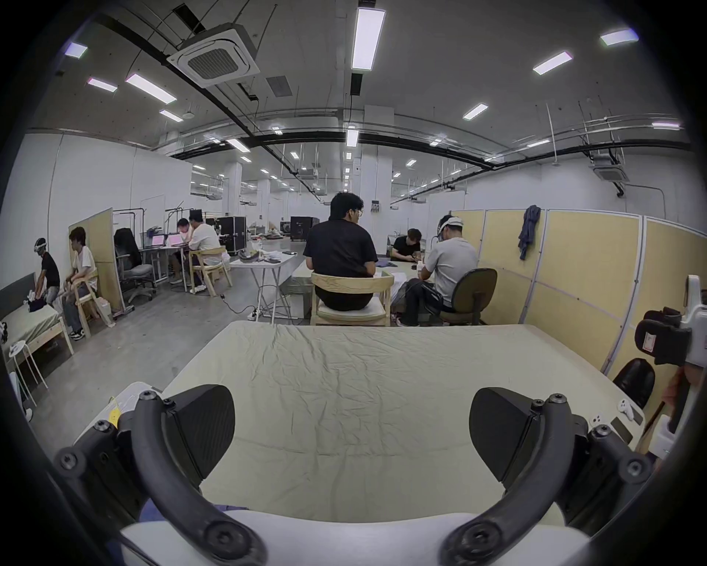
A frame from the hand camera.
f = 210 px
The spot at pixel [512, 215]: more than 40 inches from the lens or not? yes
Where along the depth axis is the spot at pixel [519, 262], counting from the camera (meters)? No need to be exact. 1.65 meters
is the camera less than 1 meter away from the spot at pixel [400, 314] no
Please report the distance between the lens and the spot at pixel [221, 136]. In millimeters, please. 4924 millimeters
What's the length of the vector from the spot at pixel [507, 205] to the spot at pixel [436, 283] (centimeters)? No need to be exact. 719 centimeters
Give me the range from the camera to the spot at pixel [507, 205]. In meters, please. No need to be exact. 5.99 meters
